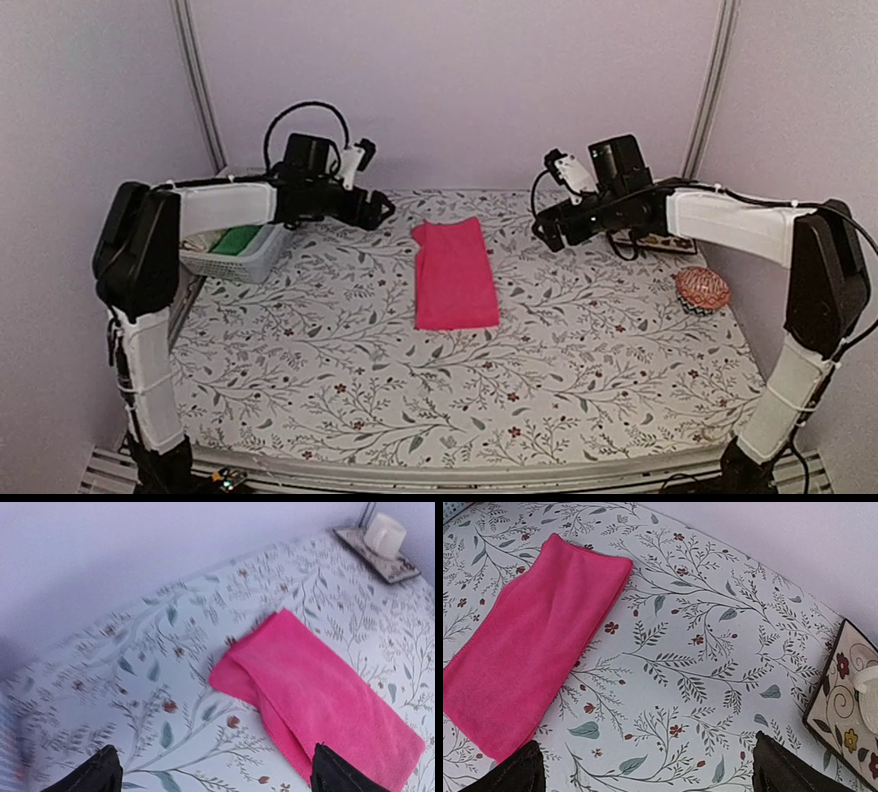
[INFO] approach-axis distance from the jaw tips to the patterned tray @ (841, 695) (cm): 13.9
[INFO] the patterned tray @ (841, 695) lateral offset from jaws (cm; use signs: + is left): -27.9
